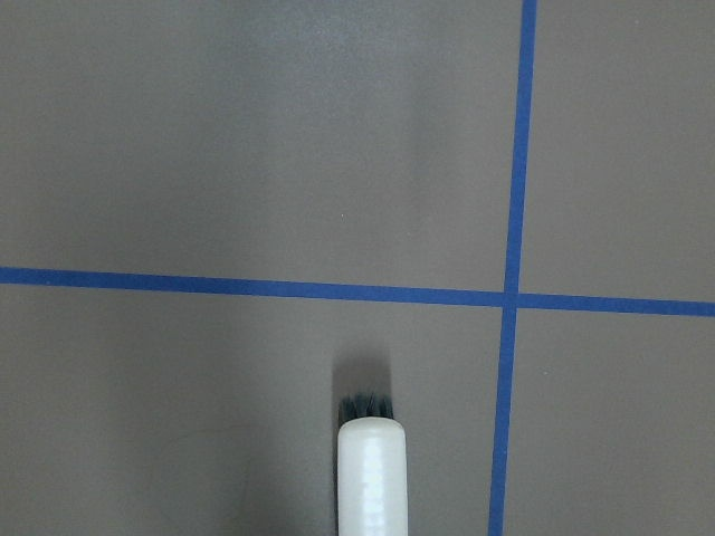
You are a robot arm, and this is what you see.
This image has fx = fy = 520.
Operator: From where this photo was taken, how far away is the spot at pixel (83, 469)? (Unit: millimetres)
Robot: 323 mm
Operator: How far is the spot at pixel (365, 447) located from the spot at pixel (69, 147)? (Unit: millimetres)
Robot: 252 mm
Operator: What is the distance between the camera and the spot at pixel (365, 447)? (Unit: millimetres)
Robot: 284 mm
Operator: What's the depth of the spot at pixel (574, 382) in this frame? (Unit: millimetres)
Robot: 351 mm
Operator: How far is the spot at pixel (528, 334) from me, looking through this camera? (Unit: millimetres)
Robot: 347 mm
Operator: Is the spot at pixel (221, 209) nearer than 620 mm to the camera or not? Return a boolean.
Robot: true
